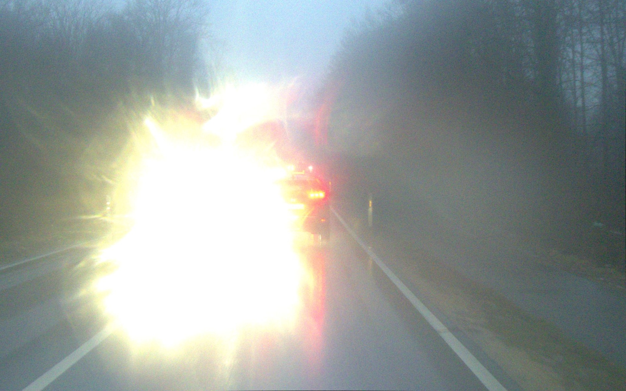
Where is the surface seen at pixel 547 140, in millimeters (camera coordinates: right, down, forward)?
(7901, -1708, 37355)

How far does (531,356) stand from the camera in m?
9.94

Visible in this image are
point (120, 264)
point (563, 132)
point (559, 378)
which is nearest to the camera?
point (559, 378)

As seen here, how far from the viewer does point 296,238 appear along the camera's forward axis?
25017mm

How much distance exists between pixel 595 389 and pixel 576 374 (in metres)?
0.71

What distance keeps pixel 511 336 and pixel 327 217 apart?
14.1m

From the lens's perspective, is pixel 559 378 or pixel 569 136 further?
pixel 569 136

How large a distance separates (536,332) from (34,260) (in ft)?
40.1

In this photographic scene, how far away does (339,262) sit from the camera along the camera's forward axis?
82.7ft

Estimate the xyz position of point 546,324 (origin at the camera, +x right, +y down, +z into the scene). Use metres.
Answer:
(2.60, 1.45, 12.31)

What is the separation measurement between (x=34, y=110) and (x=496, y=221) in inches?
716

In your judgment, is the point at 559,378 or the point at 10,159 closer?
the point at 559,378

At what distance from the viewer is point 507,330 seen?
1157 centimetres

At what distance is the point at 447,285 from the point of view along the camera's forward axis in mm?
15843

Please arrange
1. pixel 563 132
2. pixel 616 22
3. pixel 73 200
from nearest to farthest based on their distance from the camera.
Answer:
pixel 616 22, pixel 563 132, pixel 73 200

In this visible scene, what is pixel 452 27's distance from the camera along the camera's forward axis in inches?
1523

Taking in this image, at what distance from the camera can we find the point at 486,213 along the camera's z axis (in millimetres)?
42460

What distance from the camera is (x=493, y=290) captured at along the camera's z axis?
15638 millimetres

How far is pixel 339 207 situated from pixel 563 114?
14.8 m

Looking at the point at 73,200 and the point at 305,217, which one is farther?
the point at 73,200

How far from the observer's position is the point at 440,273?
18.0 m

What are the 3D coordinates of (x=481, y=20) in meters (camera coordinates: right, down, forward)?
(5.82, -5.83, 38.19)

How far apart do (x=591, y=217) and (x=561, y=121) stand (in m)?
4.03
